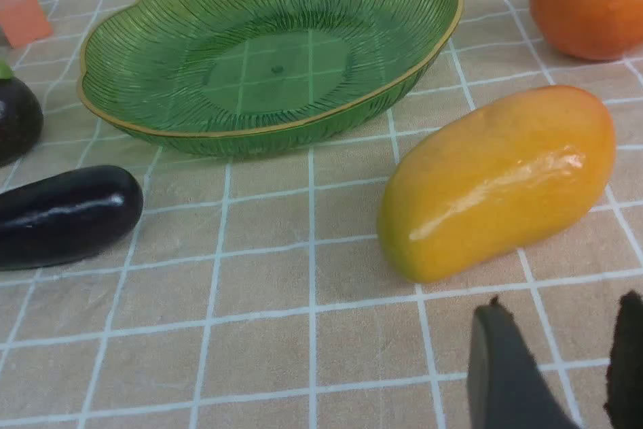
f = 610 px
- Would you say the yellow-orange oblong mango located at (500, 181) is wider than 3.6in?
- no
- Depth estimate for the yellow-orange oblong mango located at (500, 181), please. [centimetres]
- Close to 24.4cm.
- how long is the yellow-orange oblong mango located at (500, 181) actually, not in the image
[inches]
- 4.2in.
